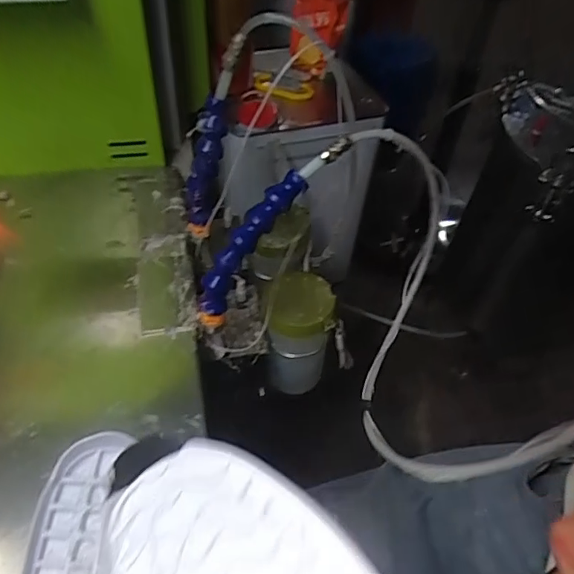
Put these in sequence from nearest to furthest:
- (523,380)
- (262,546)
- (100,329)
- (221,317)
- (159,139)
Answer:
1. (262,546)
2. (221,317)
3. (159,139)
4. (100,329)
5. (523,380)

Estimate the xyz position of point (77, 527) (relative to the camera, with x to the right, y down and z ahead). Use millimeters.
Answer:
(-132, 152, 320)

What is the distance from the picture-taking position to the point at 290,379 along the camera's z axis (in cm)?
55.1

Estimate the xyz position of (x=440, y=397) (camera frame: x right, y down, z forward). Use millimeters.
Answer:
(364, 262, 1200)

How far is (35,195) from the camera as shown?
0.550m

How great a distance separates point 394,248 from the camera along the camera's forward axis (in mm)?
1435

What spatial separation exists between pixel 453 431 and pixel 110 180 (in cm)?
95.2

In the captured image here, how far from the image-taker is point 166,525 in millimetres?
218

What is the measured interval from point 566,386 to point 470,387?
214 mm

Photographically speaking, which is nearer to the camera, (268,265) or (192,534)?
(192,534)

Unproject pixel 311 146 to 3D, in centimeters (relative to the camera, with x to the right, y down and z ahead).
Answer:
(3.3, -19.3, 69.3)

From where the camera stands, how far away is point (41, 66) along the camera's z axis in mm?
470

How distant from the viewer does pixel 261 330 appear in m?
0.502

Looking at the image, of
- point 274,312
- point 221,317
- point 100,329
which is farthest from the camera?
point 100,329

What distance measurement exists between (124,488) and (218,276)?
20.8 centimetres

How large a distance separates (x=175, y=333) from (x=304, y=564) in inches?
10.34

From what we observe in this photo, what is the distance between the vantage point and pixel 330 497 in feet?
1.720

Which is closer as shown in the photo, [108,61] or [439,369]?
[108,61]

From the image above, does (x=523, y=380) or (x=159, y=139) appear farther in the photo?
(x=523, y=380)

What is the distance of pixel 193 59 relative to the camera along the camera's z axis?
57.4 centimetres

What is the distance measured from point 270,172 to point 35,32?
0.318 m

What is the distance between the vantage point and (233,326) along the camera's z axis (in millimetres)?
506

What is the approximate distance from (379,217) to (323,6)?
0.819 m
